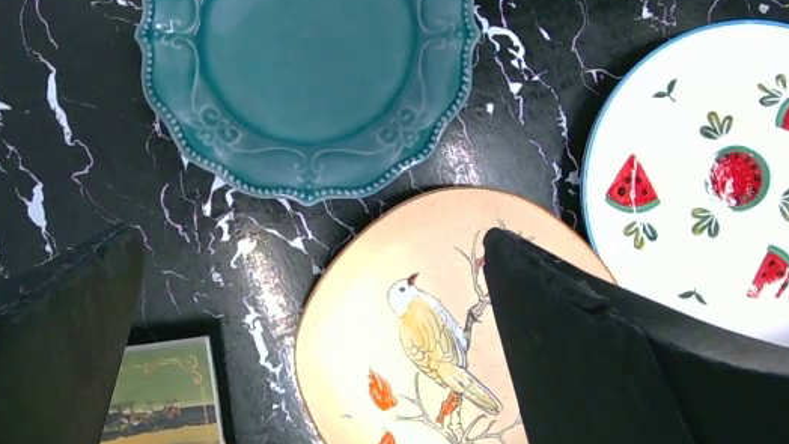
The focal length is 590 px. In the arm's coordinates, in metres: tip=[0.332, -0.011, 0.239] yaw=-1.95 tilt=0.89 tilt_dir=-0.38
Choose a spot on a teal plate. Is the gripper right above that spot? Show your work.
Teal plate: pixel (309, 30)
Spot straight below the gripper: (321, 203)
Gap right in the picture ≈ -0.008 m
Gap up in the picture ≈ 0.109 m
Picture right, in the arm's axes = (cos(yaw), sin(yaw)) = (cos(-1.95), sin(-1.95)) = (-0.370, -0.929)
Picture up, in the arm's axes = (-sin(yaw), cos(yaw)) = (0.929, -0.370)
Move = gap right · picture right + gap up · picture up = -0.008 · (-0.370, -0.929) + 0.109 · (0.929, -0.370) = (0.104, -0.033) m
Goal = tip + move = (0.332, -0.011) + (0.104, -0.033) = (0.436, -0.044) m
Distance to move = √(0.104² + (-0.033)²) = 0.109 m
Lined up (within 0.02 m)? 0.109 ≥ 0.02, so no
